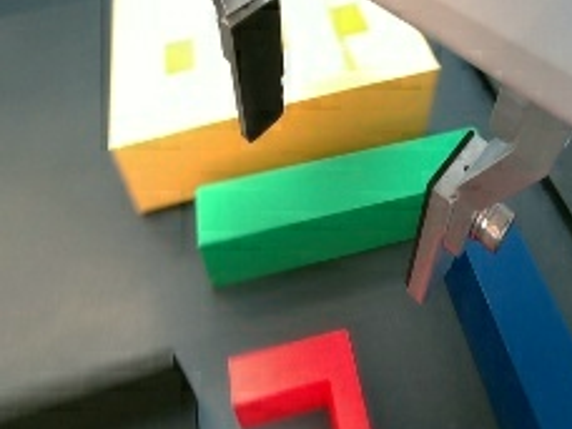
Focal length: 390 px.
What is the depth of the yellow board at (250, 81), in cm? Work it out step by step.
Actual size ≈ 23.4 cm
Endpoints: (111, 81), (435, 81)
Size in pixels = 435 - 111 = 324 px
Depth = focal length × actual size / size in pixels = 390 × 23.4 / 324 = 28.2 cm
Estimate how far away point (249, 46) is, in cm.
15.1
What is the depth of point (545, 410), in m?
0.192
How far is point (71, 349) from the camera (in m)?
0.247
